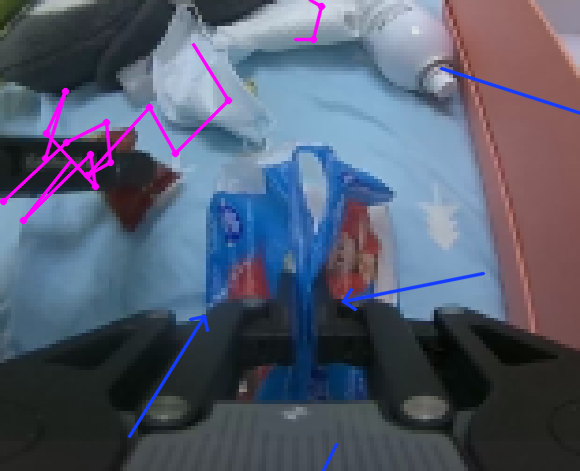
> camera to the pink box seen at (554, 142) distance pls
Roughly 0.148m.
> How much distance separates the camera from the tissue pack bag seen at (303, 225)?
About 0.137m.
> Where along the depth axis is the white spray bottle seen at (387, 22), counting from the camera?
About 0.280m from the camera.
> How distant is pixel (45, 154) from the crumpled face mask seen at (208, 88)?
About 0.162m apart.
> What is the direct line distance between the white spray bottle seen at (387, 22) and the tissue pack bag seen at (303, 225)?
It's about 0.214m.
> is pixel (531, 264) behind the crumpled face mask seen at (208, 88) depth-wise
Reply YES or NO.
NO
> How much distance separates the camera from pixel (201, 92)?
I'd estimate 0.279m.
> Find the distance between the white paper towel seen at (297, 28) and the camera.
It's about 0.311m away.
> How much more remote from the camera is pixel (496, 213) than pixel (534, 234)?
Pixel (496, 213) sits 0.049m further back.
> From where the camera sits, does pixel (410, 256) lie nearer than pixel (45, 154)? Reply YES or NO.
NO
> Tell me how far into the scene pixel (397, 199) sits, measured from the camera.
0.251m from the camera.
